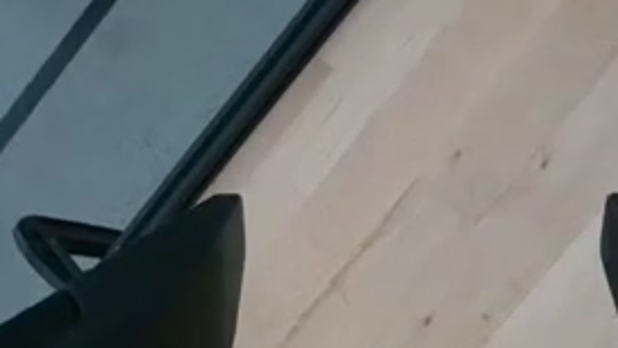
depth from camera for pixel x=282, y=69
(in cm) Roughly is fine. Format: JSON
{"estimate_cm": 49}
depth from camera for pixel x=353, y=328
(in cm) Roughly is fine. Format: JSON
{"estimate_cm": 45}
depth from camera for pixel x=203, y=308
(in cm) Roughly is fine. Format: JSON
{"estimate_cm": 9}
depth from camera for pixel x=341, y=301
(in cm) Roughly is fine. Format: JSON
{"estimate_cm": 45}
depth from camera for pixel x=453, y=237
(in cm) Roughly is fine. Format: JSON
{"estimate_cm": 43}
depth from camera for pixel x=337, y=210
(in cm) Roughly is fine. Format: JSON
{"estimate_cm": 46}
